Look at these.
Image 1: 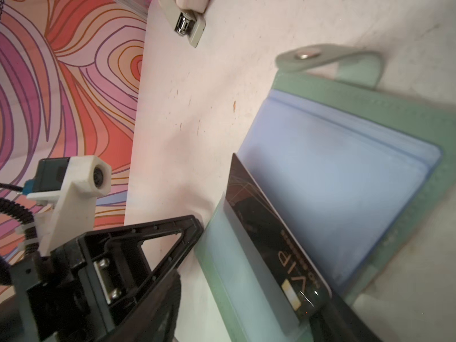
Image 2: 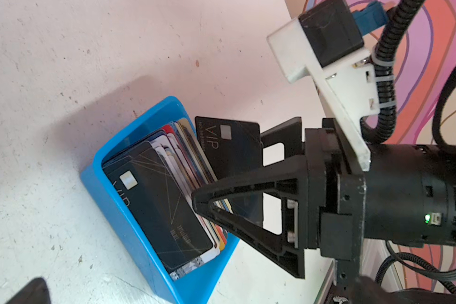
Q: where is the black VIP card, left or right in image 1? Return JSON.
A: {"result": "right"}
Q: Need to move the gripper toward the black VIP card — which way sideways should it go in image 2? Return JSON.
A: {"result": "left"}
